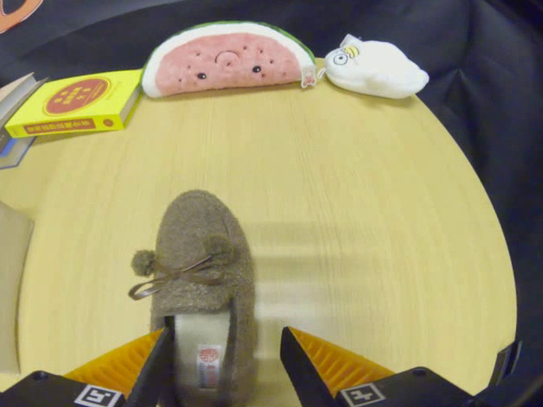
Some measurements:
Question: depth check: pixel (121, 207) beyond the table @ (354, 183)?
Answer: No

Question: Looking at this photo, what's the depth of pixel (319, 299)? Use centimeters. Round it. Spell it out.
Answer: Twenty-three centimetres

Question: Can you tell how far pixel (319, 176) is from the camera? Use centimeters. Round it. Spell it out.
Answer: Thirty-two centimetres

Question: How far is pixel (300, 195) from me, looking through this camera? Use centimeters. Round it. Spell it out.
Answer: Thirty centimetres

